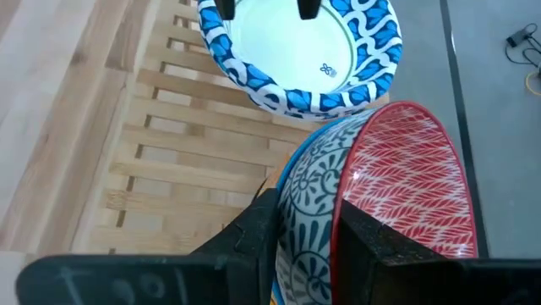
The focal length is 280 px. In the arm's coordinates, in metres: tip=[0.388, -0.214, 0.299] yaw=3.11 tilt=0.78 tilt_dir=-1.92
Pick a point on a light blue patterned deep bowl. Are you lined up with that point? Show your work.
Light blue patterned deep bowl: pixel (313, 67)
Spot straight below the gripper: (300, 201)
Gap right in the image ≈ 0.060 m
Gap up in the image ≈ 0.158 m
Image right, in the arm's axes = (cos(yaw), sin(yaw)) = (cos(3.11), sin(3.11)) = (-1.000, 0.032)
Image up, in the arm's axes = (-sin(yaw), cos(yaw)) = (-0.032, -1.000)
Move = gap right × image right + gap up × image up = 0.060 × (-1.000, 0.032) + 0.158 × (-0.032, -1.000) = (-0.065, -0.156) m
New position = tip + move = (0.388, -0.214) + (-0.065, -0.156) = (0.323, -0.370) m
Length of the move = √((-0.065)² + (-0.156)²) = 0.169 m
Lined up (within 0.02 m)? 0.169 ≥ 0.02, so no
